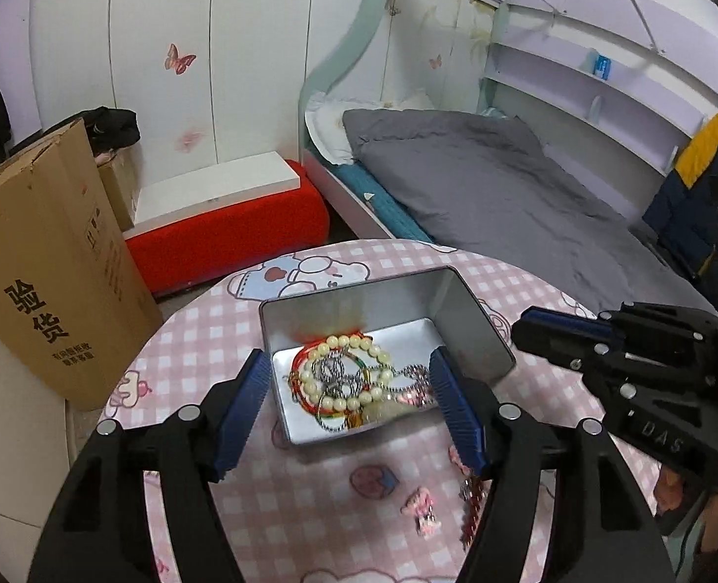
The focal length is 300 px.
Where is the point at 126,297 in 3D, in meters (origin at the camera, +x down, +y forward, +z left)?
(0.025, 0.665, 0.640)

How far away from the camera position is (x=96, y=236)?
1.709 feet

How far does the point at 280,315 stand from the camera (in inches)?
7.75

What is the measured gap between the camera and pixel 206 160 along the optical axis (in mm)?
1071

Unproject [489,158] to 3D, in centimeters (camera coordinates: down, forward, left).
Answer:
(-51.0, 103.4, -51.4)

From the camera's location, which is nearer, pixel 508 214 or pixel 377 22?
pixel 508 214

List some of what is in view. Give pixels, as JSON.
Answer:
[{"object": "silver chain necklace", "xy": [332, 370]}]

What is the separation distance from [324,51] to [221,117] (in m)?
0.506

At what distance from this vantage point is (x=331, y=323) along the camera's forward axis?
0.224 meters

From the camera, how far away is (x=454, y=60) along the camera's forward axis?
122.5 cm

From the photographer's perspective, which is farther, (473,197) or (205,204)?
(205,204)

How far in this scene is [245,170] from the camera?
3.492 feet

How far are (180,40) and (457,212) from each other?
3.709 feet

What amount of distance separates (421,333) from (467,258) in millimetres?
128

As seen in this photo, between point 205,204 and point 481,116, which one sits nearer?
point 205,204

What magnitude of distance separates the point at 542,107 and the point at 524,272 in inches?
61.00

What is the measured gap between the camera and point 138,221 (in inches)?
32.09

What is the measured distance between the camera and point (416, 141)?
1.042 metres
